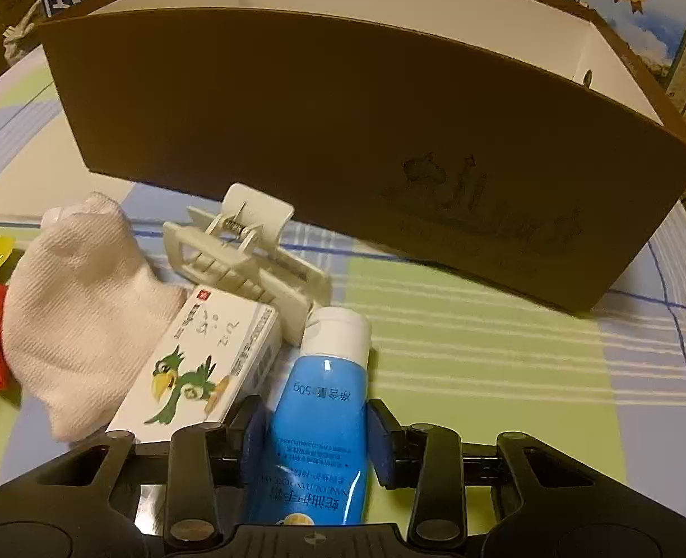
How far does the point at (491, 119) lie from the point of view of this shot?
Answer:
14.7 cm
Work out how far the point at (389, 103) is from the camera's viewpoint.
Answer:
15.8 cm
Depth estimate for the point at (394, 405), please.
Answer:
17.3 cm
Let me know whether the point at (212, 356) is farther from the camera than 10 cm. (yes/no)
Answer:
yes
